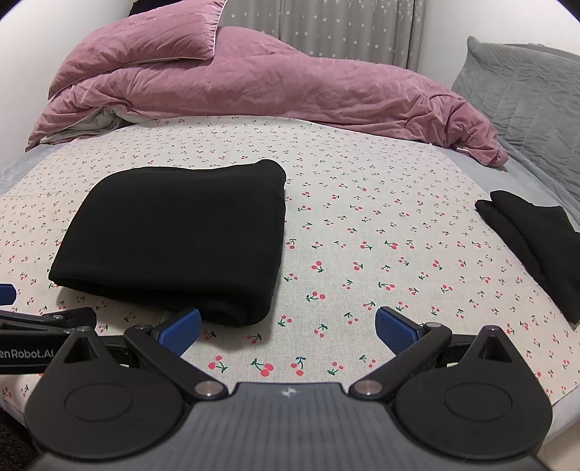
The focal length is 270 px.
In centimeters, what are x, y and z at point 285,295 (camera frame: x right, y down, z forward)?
(-0.3, 4.8, 26.1)

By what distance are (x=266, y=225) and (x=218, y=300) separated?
0.10m

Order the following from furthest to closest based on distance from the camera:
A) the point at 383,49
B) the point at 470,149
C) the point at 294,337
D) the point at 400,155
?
the point at 383,49 → the point at 470,149 → the point at 400,155 → the point at 294,337

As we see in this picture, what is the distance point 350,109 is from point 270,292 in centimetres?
68.1

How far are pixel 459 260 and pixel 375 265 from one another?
137 mm

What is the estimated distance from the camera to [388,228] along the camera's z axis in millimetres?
362

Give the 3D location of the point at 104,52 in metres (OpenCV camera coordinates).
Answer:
(-0.593, -0.629, 0.533)

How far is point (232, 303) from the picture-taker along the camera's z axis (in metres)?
0.20

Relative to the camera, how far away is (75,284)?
209mm

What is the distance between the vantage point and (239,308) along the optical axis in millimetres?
203

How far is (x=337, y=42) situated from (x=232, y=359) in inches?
101.11

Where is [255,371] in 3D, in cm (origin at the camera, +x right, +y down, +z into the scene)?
(-2.7, 9.9, 19.7)

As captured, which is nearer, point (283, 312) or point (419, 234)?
point (283, 312)

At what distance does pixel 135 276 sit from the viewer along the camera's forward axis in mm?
199

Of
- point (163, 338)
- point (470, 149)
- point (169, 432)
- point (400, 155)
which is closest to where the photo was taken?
point (169, 432)

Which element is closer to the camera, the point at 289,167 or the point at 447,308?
the point at 447,308

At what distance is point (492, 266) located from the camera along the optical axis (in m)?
0.32

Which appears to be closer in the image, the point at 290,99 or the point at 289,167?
the point at 289,167

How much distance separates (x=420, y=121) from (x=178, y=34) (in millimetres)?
800

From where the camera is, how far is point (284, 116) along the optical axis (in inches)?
27.40

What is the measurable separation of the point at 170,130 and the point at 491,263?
2.587 feet

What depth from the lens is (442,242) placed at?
0.35 meters

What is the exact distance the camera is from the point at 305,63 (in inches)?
25.86
